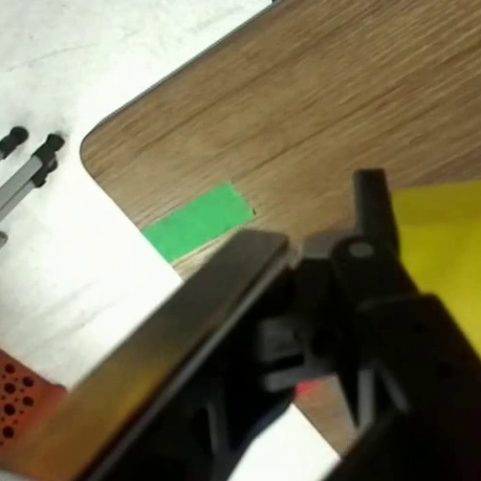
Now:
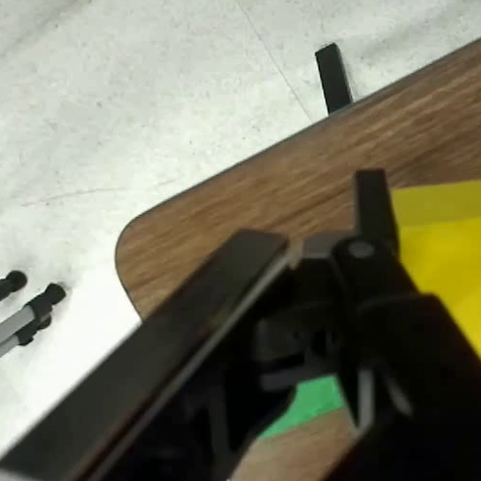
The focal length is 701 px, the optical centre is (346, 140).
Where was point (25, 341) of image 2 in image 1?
[39, 184]
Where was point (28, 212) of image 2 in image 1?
[14, 76]
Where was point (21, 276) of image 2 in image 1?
[23, 131]
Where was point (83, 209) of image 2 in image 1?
[63, 68]
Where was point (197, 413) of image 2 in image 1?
on the gripper
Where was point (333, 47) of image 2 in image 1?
out of view
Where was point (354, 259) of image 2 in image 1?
on the gripper
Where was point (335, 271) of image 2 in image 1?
on the gripper
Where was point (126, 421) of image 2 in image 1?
on the gripper
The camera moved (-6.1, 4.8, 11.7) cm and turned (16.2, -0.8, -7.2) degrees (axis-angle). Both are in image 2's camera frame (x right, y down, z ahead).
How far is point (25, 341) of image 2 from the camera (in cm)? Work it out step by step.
Match in image 1: (39, 184)
Lens distortion: small
Without the rotation = (39, 184) rotated by (-16.2, 0.8, 7.2) degrees = (19, 349)
Parallax in y = 349 - 341 = 8 px, too small to triangulate
Estimated depth ≈ 94.5 cm
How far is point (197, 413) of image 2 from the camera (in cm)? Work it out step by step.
Match in image 1: it moves with the camera, so can't triangulate
Estimated depth ≈ 9.2 cm
